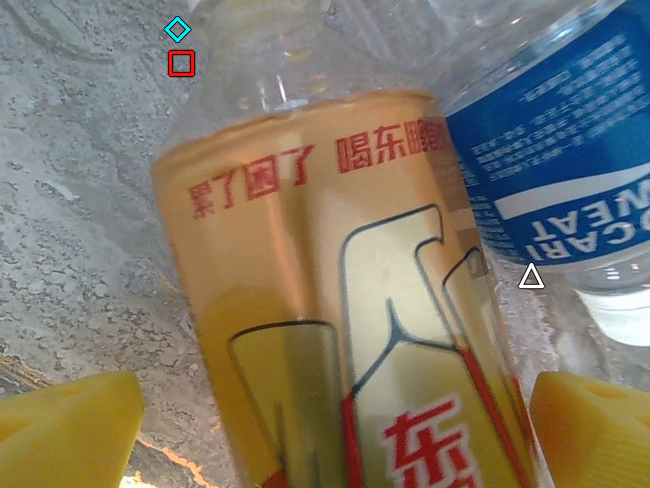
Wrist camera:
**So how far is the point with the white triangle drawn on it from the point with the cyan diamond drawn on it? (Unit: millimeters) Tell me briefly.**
Roughly 144 millimetres in a straight line.

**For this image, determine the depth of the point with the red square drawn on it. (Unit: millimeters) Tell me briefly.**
Maybe 115 millimetres.

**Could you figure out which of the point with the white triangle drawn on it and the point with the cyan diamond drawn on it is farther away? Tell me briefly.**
My answer is the point with the white triangle drawn on it.

